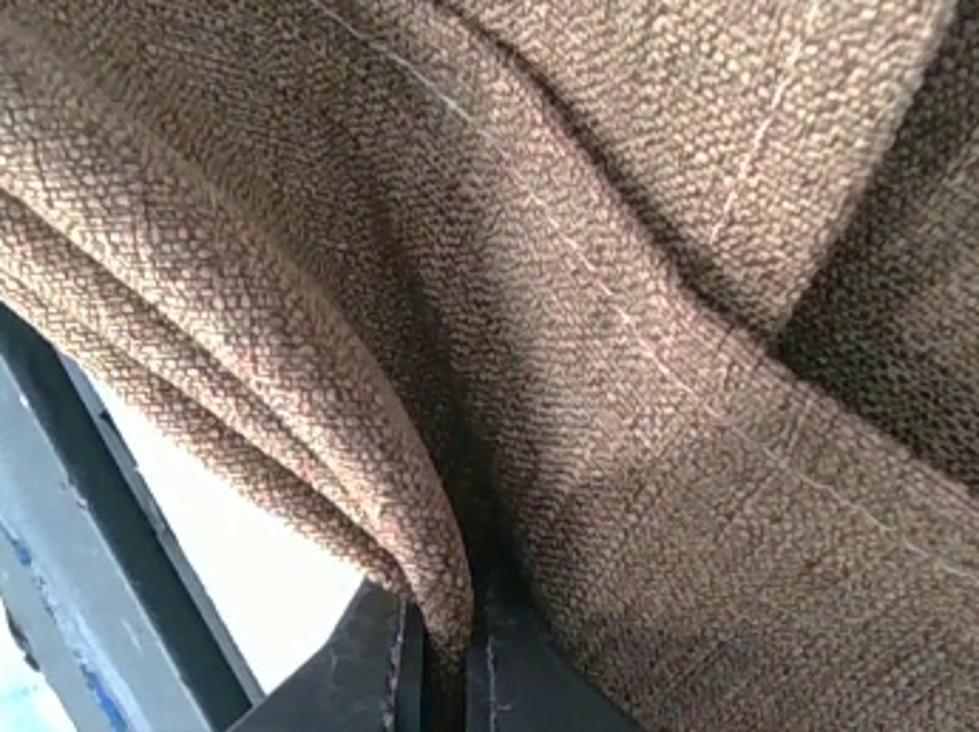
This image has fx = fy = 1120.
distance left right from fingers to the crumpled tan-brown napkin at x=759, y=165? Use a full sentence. The side-to-side move that centers the gripper on the crumpled tan-brown napkin at x=759, y=165 is 1.0 inches right.
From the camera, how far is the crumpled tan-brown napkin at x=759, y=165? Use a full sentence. The scene depth at the crumpled tan-brown napkin at x=759, y=165 is 3.3 inches.
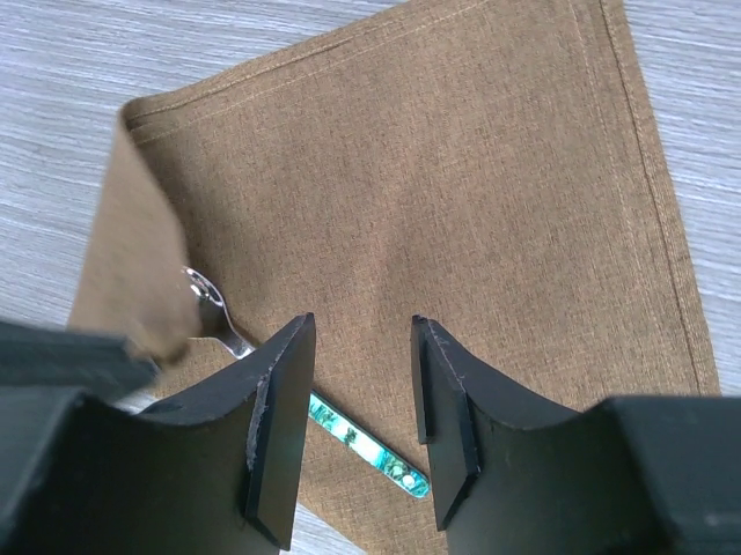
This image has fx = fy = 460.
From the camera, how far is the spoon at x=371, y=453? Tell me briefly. The scene depth at the spoon at x=371, y=453 is 9.9 inches.
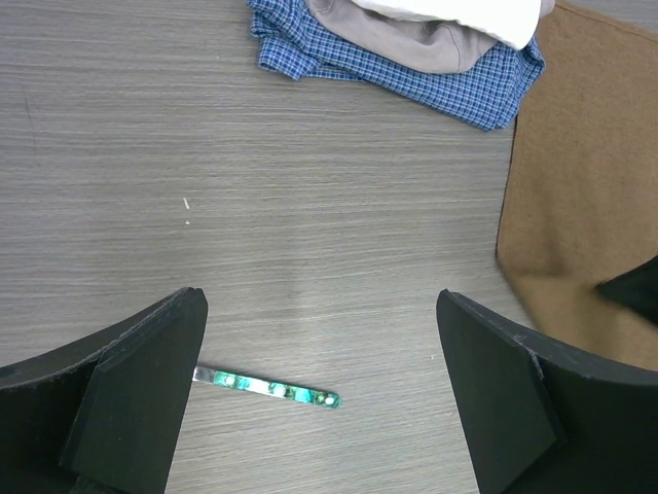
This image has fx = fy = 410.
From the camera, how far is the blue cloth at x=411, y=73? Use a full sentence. The scene depth at the blue cloth at x=411, y=73 is 15.7 inches.
